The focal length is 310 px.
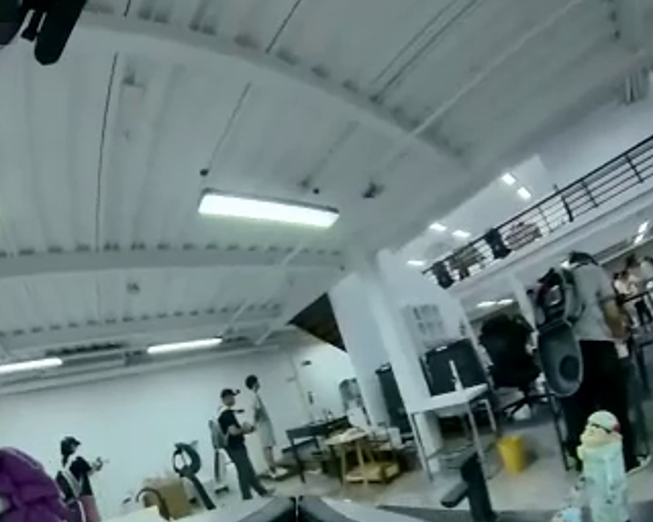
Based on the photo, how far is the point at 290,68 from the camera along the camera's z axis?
1.64 metres

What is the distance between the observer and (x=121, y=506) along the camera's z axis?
2938 mm

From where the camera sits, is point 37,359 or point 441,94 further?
point 37,359

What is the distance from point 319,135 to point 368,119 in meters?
0.40

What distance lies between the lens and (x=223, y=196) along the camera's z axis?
6.614 feet

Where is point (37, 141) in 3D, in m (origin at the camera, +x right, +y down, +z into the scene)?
(-1.574, -0.794, 1.352)

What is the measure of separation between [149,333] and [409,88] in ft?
13.14

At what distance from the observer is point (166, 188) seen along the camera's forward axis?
7.013 feet

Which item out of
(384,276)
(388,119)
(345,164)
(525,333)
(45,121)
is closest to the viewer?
(45,121)

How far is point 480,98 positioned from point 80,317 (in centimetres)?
462.7

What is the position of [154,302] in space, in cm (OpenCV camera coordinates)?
(-214.5, 44.0, 349.0)

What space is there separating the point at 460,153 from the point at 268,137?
1833 millimetres

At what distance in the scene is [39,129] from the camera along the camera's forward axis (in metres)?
1.31

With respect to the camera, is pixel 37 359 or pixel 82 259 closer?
pixel 82 259

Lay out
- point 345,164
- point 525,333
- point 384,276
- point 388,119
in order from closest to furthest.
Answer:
point 388,119
point 345,164
point 525,333
point 384,276

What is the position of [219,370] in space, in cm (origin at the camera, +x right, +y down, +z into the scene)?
(-184.2, 181.9, 482.7)

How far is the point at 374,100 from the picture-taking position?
2.15 meters

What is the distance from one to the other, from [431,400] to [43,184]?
372.4 cm

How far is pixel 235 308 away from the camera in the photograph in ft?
15.06

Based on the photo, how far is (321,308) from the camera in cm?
494.5

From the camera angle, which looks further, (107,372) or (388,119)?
(107,372)

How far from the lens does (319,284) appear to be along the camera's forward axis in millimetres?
4471

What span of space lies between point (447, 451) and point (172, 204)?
341.9 cm
